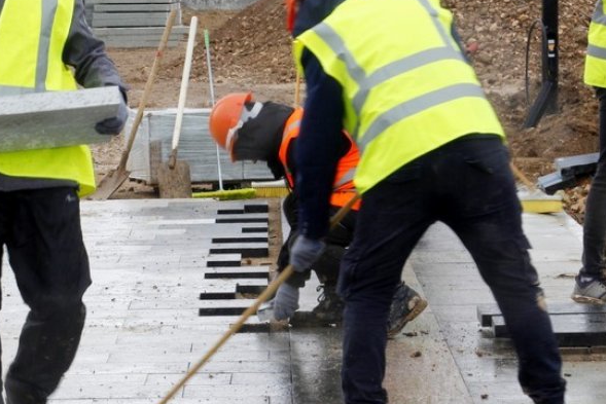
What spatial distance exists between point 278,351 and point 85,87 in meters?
2.11

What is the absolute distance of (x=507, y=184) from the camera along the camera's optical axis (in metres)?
4.94

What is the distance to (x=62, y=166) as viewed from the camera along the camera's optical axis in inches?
186

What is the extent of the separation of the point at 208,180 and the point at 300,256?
7715mm

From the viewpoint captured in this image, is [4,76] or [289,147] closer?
[4,76]

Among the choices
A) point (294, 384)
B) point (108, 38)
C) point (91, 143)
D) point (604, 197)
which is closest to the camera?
point (91, 143)

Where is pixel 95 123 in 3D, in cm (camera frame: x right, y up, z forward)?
(-62, 23, 461)

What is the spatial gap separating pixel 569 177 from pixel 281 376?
10.8 feet

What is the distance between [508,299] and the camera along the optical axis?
506 centimetres

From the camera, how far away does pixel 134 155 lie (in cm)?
1328

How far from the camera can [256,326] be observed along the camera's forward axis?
6974 mm

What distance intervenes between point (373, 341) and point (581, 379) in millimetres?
1256

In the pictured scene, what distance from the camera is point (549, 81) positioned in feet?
53.6

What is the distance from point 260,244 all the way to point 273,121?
95.5 inches

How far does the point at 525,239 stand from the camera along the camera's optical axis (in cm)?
505

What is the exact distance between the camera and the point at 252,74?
83.3 feet

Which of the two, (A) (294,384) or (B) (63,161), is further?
(A) (294,384)

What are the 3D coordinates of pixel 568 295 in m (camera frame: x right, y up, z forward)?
(1.27, -0.45, 7.55)

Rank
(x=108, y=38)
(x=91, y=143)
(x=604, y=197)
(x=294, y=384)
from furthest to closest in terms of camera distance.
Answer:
(x=108, y=38) > (x=604, y=197) > (x=294, y=384) > (x=91, y=143)

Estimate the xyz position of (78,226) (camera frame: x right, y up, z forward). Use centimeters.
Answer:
(-70, -8, 486)

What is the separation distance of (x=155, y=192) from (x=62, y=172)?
27.8ft

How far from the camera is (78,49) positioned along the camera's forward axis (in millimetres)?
4873

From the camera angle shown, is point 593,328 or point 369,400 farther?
point 593,328
